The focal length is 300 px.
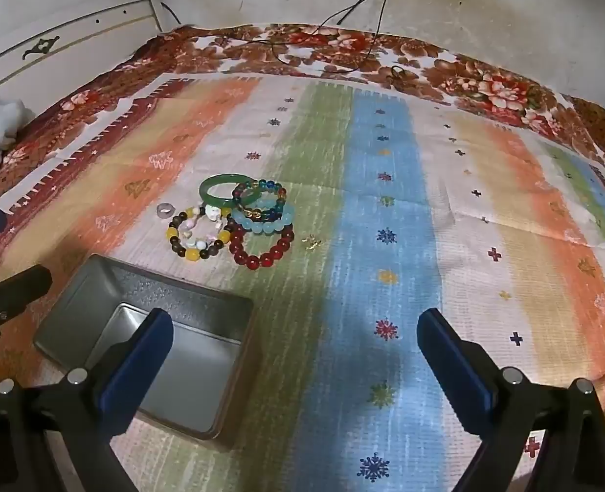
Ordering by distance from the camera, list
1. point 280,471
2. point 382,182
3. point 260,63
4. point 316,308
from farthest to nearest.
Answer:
point 260,63, point 382,182, point 316,308, point 280,471

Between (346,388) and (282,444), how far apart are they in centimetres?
6.4

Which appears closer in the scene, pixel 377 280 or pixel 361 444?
pixel 361 444

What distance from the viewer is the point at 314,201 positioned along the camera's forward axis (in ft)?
1.167

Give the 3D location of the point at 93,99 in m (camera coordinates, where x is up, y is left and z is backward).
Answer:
(0.372, 0.543, -0.570)

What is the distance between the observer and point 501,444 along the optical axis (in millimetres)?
45

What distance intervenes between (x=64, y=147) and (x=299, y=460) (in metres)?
0.625

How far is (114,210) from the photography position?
1.051 feet

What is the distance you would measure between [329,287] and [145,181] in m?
0.283

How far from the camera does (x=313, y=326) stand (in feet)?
0.809

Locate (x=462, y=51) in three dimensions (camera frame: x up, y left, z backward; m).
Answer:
(0.678, -0.575, -0.786)

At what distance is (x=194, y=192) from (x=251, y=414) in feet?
0.880

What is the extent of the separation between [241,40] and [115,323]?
0.973 metres

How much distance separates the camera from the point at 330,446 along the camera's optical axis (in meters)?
0.175

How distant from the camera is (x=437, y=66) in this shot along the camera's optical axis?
745mm

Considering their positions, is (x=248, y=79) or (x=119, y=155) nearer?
(x=119, y=155)

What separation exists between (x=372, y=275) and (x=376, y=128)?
32.9 centimetres

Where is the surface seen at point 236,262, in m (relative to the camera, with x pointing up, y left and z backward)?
(-0.016, 0.064, -0.287)

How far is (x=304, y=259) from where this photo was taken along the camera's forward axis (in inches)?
11.69

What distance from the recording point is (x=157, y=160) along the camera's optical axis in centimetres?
39.6

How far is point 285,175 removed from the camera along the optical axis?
38.7 centimetres

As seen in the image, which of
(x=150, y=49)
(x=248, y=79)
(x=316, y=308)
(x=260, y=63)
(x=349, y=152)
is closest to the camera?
(x=316, y=308)

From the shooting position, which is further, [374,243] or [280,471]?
[374,243]
